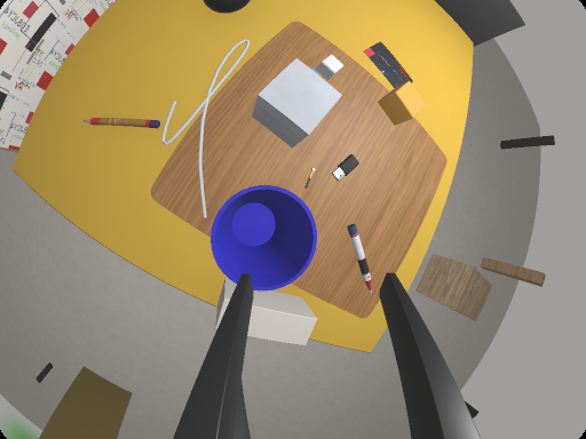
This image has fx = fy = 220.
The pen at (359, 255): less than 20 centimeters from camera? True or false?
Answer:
false
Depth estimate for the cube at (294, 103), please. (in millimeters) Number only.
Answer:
183
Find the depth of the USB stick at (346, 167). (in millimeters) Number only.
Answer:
256
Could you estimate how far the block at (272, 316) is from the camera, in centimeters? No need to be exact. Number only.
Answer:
20
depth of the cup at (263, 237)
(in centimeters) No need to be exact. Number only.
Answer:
24
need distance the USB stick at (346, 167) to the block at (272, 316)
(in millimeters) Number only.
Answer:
183
